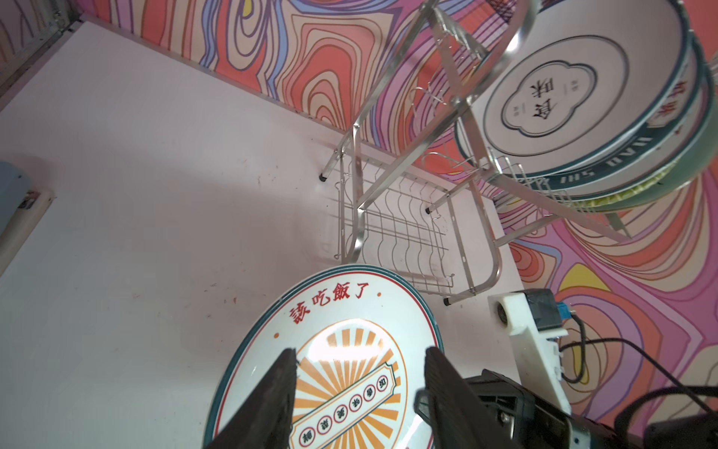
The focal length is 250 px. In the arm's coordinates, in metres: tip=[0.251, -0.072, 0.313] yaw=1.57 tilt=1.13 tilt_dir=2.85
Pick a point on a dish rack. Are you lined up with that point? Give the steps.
Dish rack: at (382, 188)
Spot straight below the gripper: (230, 390)
Error right in the image ≈ 0.094 m
Error up in the image ≈ 0.193 m
Image right, in the arm's axes = (cos(yaw), sin(yaw)) = (cos(1.57), sin(1.57)) = (0.001, 1.000)
Image up, in the arm's axes = (-sin(yaw), cos(yaw)) = (-1.000, 0.001)
Move = error right · image right + error up · image up = 0.094 · (0.001, 1.000) + 0.193 · (-1.000, 0.001) = (-0.193, 0.094) m
Goal = tip + move = (0.251, -0.072) + (-0.193, 0.094) = (0.058, 0.022) m
Distance to move = √((-0.193)² + 0.094²) = 0.215 m
Lined up (within 0.02 m)? 0.215 ≥ 0.02, so no
